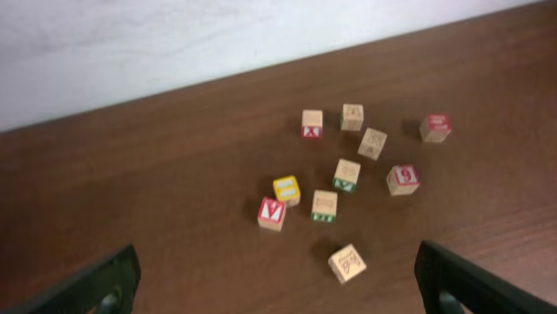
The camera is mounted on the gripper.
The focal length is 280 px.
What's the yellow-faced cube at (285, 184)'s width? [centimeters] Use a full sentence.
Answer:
To fit around the yellow-faced cube at (285, 184), the fingers should spread 3.2 centimeters.
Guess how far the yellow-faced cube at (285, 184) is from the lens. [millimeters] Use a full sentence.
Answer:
Seen from the camera, the yellow-faced cube at (285, 184) lies at a depth of 380 millimeters.
